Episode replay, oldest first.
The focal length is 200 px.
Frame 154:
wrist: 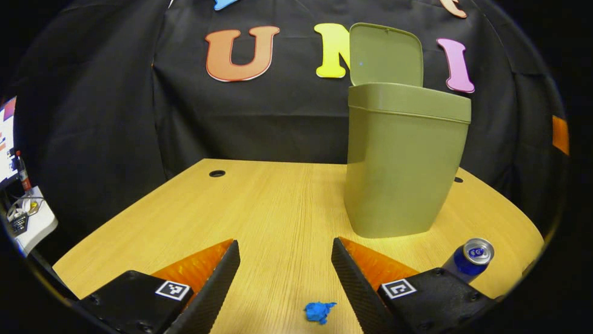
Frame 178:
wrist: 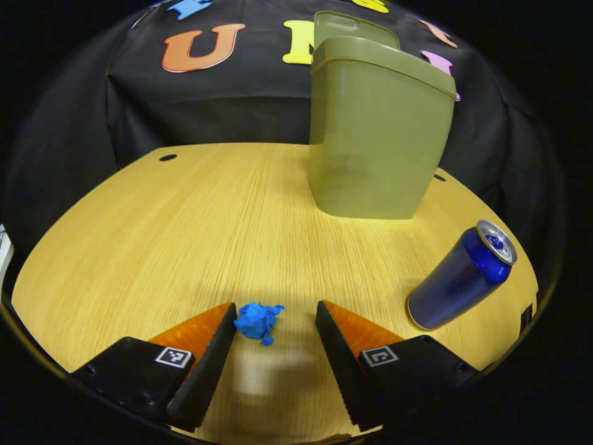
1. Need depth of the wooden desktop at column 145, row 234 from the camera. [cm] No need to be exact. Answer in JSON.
{"result_cm": 21}
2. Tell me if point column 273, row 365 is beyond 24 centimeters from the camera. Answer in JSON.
{"result": false}
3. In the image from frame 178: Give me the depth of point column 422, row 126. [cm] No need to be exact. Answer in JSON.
{"result_cm": 18}
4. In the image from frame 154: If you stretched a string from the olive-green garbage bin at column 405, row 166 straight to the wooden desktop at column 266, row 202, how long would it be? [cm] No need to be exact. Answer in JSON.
{"result_cm": 30}
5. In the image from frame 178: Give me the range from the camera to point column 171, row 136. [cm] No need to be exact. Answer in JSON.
{"result_cm": 54}
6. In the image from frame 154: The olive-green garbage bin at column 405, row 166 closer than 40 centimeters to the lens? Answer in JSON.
{"result": true}
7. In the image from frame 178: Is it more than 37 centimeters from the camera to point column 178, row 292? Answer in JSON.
{"result": false}
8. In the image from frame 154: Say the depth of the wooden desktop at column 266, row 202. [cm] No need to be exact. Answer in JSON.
{"result_cm": 43}
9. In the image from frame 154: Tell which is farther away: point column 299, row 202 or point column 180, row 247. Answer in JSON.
{"result": "point column 299, row 202"}
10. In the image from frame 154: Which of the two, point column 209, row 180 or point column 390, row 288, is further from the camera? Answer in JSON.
{"result": "point column 209, row 180"}
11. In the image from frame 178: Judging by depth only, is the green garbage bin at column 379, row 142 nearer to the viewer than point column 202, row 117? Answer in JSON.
{"result": true}
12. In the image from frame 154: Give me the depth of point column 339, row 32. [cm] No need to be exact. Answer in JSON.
{"result_cm": 57}
